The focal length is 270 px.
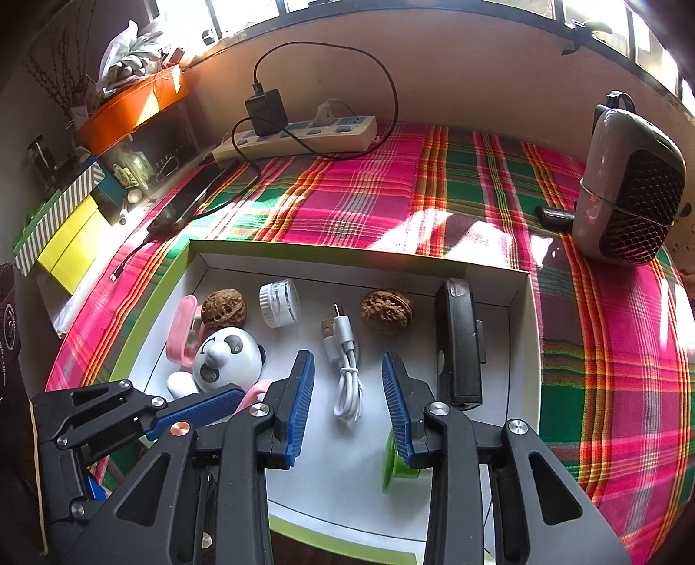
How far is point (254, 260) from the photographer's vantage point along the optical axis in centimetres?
18.6

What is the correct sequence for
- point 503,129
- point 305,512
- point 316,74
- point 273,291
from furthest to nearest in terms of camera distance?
1. point 316,74
2. point 503,129
3. point 273,291
4. point 305,512

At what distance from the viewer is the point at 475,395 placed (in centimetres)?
10.2

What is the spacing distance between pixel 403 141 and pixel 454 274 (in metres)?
0.250

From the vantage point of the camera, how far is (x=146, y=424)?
87 millimetres

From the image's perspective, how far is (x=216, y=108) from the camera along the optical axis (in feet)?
1.320

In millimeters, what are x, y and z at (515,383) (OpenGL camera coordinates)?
(89, -48, -114)

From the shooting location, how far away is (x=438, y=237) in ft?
0.635

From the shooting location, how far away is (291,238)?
218 millimetres

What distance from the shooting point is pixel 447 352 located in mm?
117

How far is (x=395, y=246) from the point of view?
0.637 feet

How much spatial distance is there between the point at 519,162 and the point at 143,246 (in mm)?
489

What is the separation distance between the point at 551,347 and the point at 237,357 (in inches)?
7.52

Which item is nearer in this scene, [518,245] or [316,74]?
[518,245]

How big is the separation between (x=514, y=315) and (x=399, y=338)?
7.2cm

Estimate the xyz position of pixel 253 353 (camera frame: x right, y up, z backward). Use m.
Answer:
(-0.054, -0.036, -0.148)

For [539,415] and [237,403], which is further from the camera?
[237,403]

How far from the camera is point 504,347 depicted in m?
0.134

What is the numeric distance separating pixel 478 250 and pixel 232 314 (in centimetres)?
17.8

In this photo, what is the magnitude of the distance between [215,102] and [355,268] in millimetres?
509

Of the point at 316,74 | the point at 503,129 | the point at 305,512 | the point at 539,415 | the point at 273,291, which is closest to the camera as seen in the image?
the point at 539,415

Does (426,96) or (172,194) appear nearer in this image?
(426,96)

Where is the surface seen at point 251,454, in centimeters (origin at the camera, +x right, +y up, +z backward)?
(-2.5, -4.3, -5.8)
